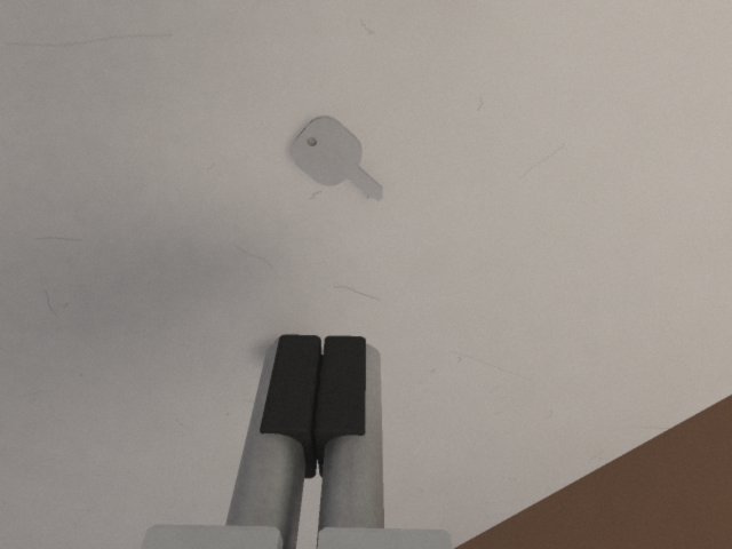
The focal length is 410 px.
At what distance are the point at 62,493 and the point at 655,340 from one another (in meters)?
0.55

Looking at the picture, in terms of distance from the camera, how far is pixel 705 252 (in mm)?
198

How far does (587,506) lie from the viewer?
23.08 inches

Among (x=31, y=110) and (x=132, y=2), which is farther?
(x=31, y=110)

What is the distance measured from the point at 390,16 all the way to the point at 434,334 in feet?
0.54

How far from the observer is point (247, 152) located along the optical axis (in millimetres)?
176

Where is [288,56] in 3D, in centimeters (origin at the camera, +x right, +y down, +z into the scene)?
(-2.8, -8.0, 15.1)

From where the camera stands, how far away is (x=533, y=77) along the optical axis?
152mm

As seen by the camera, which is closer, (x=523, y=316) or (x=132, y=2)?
(x=132, y=2)

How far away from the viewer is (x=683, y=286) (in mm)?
213

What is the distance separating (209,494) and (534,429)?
1.039ft

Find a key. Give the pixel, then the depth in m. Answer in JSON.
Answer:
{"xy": [333, 156], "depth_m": 0.172}

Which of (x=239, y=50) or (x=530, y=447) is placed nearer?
(x=239, y=50)

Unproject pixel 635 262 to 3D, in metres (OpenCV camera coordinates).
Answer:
(0.133, -0.006, 0.204)

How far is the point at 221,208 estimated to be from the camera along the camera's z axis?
0.637 ft

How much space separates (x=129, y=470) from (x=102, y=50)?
0.37m

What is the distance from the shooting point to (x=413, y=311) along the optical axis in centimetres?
23.3

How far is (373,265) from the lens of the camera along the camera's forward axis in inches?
8.37
